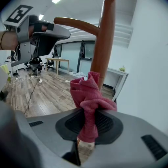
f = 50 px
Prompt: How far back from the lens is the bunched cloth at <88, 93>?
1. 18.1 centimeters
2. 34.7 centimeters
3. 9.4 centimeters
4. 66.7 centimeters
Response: 3

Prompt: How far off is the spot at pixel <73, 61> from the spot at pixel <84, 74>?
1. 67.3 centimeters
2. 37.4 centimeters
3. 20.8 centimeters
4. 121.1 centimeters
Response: 4

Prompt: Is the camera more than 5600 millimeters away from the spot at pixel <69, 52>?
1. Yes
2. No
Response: 2

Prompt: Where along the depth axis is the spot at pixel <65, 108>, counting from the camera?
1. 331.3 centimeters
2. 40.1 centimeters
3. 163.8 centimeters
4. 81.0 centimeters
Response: 4

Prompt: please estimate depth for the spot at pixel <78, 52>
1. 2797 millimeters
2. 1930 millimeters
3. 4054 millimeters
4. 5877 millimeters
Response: 1

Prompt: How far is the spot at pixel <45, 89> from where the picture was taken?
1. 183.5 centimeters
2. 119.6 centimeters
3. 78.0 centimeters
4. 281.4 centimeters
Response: 2

